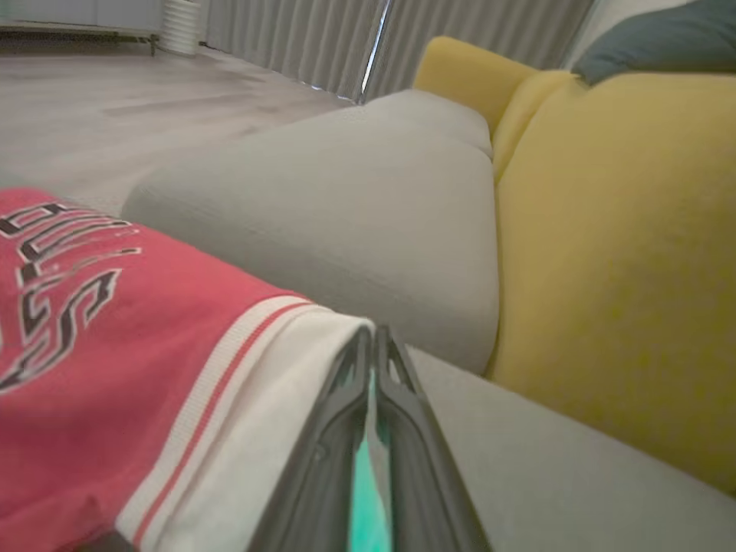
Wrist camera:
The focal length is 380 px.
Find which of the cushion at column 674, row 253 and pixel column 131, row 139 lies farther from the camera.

pixel column 131, row 139

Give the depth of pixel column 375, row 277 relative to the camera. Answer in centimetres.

48.4 cm

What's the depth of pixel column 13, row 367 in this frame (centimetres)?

14.7 cm

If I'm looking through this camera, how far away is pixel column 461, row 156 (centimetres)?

112.2 cm

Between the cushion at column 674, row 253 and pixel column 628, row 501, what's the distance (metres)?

0.212 m

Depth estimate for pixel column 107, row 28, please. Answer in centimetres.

227.7 cm

